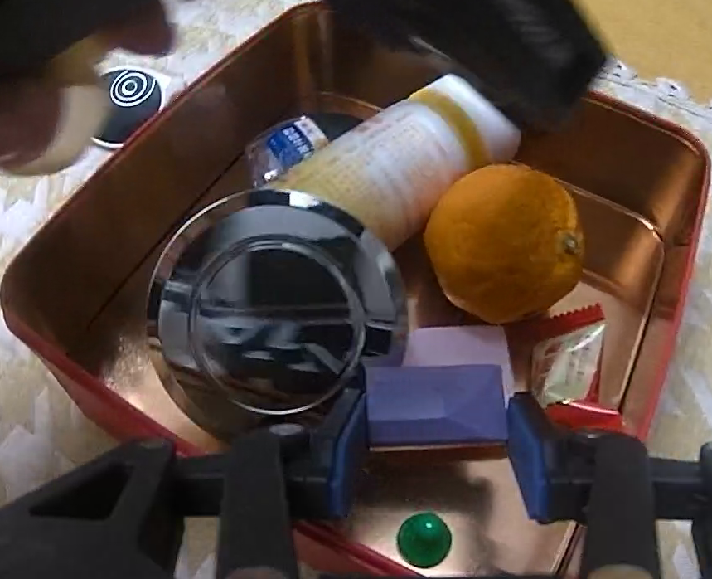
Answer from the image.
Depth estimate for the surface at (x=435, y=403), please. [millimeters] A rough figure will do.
137
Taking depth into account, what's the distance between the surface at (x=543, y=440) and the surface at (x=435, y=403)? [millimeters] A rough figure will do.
37
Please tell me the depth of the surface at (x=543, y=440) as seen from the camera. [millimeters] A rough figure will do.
102
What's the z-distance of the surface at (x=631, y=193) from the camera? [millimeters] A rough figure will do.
235
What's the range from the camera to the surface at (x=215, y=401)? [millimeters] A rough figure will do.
176
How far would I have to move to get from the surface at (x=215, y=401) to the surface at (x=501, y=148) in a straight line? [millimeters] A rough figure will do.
139
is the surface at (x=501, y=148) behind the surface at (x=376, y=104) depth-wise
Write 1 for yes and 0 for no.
0
